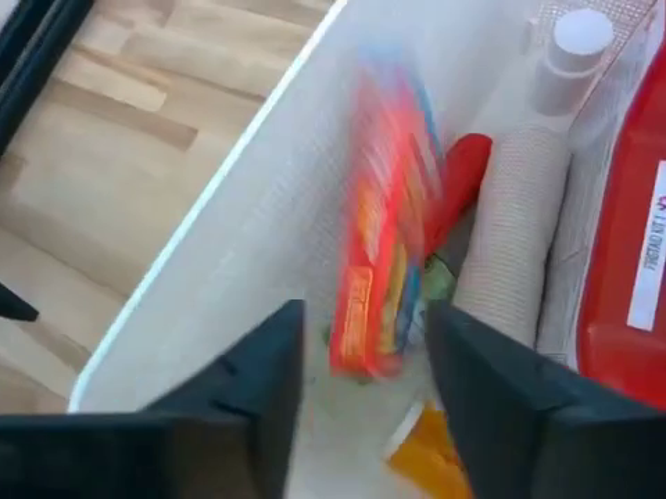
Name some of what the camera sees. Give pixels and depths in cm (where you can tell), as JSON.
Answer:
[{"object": "white-capped bottle", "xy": [573, 50], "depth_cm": 27.1}, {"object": "small orange-red box", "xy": [380, 264]}, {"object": "red roll", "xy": [468, 153], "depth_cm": 28.8}, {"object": "beige roll", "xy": [518, 221]}]

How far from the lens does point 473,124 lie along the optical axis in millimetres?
326

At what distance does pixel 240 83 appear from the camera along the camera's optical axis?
0.41 meters

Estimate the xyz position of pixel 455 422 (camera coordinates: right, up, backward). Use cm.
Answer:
(2.5, -3.5, -9.1)

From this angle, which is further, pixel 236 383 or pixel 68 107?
pixel 68 107

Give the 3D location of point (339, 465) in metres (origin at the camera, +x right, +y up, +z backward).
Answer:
(0.004, -0.151, -0.314)

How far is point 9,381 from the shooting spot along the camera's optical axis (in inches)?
15.14

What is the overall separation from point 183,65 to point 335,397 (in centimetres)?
32.9

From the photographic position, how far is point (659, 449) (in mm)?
44

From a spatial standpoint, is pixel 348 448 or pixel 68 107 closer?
pixel 348 448

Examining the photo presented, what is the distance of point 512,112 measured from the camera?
32.6 centimetres

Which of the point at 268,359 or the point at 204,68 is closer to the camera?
the point at 268,359

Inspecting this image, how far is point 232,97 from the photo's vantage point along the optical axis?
405 mm

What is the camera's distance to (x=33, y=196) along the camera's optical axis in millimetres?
426

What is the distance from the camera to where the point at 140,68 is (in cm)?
43.4

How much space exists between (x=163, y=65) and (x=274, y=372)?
0.44 m

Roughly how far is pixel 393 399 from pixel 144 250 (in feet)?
0.79

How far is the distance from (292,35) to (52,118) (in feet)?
0.82
